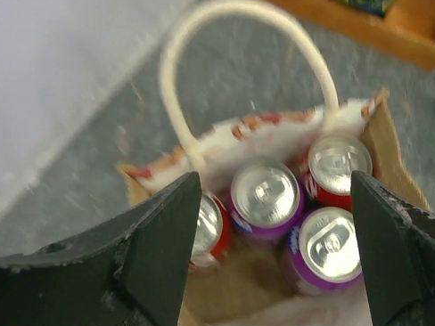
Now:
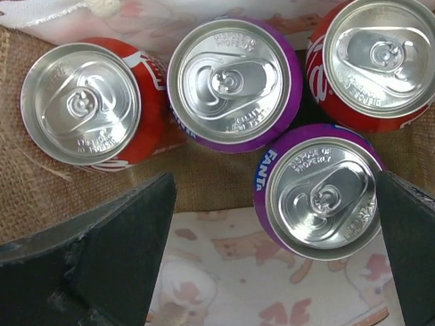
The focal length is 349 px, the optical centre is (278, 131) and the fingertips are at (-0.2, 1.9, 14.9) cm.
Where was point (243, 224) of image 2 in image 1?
[282, 313]
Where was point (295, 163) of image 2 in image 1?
[311, 228]
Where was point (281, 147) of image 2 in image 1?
[300, 223]
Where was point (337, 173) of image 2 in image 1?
[335, 226]
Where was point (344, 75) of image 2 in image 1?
[323, 177]
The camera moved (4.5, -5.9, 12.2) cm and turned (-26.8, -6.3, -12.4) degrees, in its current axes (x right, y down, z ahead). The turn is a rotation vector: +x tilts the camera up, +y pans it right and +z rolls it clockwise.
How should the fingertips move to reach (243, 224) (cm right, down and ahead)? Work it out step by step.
In image 1: (282, 313)
Lens distortion: small
With the camera's turn undone = (282, 313) rotated by (26.8, 6.3, 12.4) degrees = (300, 138)
Parallax in y = 138 - 224 = -86 px
Pixels from centre = 138 - 131 = 7 px
Depth = (focal length * move down - pixels from centre * move ahead) / parallax = (349 * (-5.9) - 7 * 12.2) / (-86) = (-2059.1 - 85.4) / (-86) = -2144.5 / (-86) = 24.9 cm
Right of the camera = (x - centre x) * depth / focal length = (243 - 278) * 24.9 / 349 = -2.5 cm
Down from the camera = (y - centre y) * depth / focal length = (224 - 131) * 24.9 / 349 = 6.6 cm
Offset = (right, down, depth) - fingertips = (-2.5, 6.6, 24.9) - (-0.2, 1.9, 14.9) = (-2.3, 4.7, 10.0) cm
If I closed now, would that point be between the fingertips? no
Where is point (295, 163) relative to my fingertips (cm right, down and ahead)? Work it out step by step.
In image 1: (311, 228)
Lens distortion: small
With the camera's turn undone = (311, 228) rotated by (26.8, 6.3, 12.4) degrees = (346, 72)
Parallax in y = 72 - 163 = -91 px
Pixels from centre = 72 - 131 = -59 px
Depth = (focal length * move down - pixels from centre * move ahead) / parallax = (349 * (-5.9) - (-59) * 12.2) / (-91) = (-2059.1 - (-719.8)) / (-91) = -1339.3 / (-91) = 14.7 cm
Right of the camera = (x - centre x) * depth / focal length = (295 - 278) * 14.7 / 349 = 0.7 cm
Down from the camera = (y - centre y) * depth / focal length = (163 - 131) * 14.7 / 349 = 1.3 cm
Offset = (right, down, depth) - fingertips = (0.7, 1.3, 14.7) - (-0.2, 1.9, 14.9) = (0.9, -0.6, -0.2) cm
If I closed now, would that point be between the fingertips? yes
